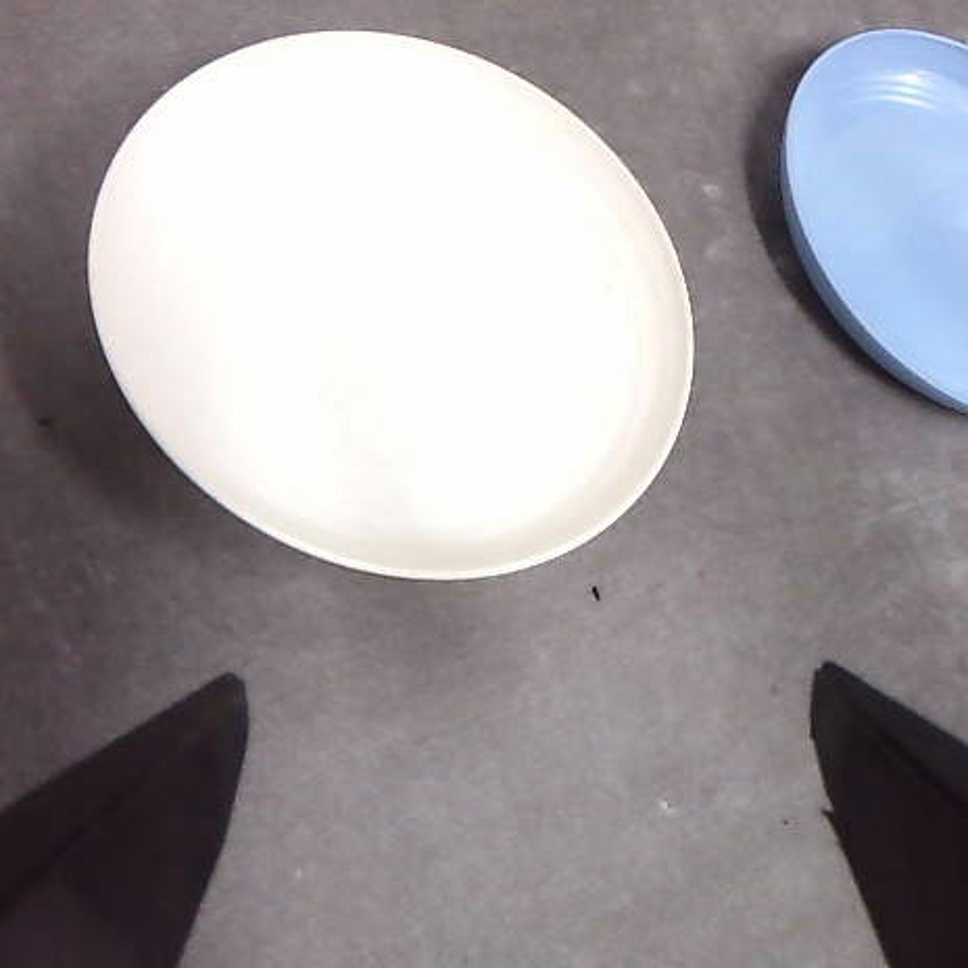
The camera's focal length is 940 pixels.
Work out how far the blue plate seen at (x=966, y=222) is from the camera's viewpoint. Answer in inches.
18.0
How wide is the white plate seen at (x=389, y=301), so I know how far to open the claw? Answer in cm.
20.0
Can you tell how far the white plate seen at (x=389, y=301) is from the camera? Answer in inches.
13.4
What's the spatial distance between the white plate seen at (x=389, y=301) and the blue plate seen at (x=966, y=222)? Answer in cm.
29.2
